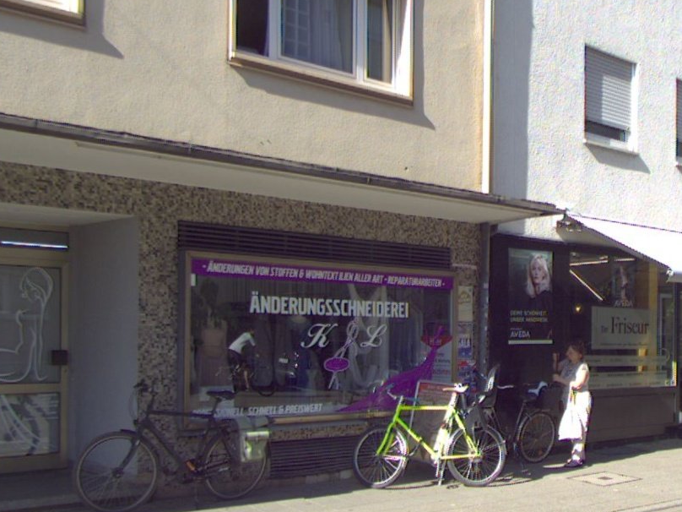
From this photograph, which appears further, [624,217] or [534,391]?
[624,217]

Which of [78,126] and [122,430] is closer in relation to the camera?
[122,430]

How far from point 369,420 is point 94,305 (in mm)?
3061

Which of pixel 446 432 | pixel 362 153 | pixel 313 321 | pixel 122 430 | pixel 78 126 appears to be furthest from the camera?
pixel 313 321

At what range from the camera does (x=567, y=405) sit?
10347 mm

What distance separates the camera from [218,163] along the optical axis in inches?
292

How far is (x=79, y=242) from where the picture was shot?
8912mm

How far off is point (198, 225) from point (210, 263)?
0.38m

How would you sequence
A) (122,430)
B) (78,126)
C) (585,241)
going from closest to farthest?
(122,430), (78,126), (585,241)

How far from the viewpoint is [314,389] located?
9942 millimetres

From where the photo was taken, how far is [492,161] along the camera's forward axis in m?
10.5

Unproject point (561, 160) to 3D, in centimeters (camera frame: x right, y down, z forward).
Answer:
(300, -124, 1129)

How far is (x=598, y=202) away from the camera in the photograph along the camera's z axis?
38.4ft

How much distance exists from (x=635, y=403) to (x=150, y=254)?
7.43 metres

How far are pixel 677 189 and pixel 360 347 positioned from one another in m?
6.15

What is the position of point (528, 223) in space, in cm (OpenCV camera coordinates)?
(246, -41, 1087)

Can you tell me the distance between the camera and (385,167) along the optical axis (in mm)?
9651

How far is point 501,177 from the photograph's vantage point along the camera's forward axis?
34.8 feet

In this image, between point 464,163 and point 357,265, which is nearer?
point 357,265

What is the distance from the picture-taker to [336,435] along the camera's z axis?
8.99m

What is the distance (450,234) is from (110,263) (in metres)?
3.93

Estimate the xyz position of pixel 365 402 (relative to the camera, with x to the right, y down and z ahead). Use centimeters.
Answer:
(27, 154, 912)

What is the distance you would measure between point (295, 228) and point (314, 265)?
1.37 ft
